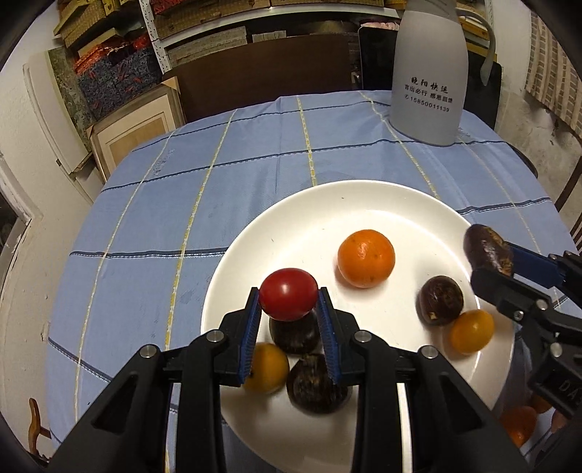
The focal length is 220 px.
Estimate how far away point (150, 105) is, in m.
0.80
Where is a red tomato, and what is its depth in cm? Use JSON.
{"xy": [288, 294], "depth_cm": 10.4}
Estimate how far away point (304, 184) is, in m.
0.28
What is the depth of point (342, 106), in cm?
40.5
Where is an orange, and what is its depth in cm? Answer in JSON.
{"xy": [366, 258], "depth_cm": 15.3}
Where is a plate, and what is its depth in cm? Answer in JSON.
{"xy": [327, 218], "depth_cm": 21.3}
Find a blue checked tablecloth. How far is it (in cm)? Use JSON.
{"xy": [164, 218], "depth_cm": 27.5}
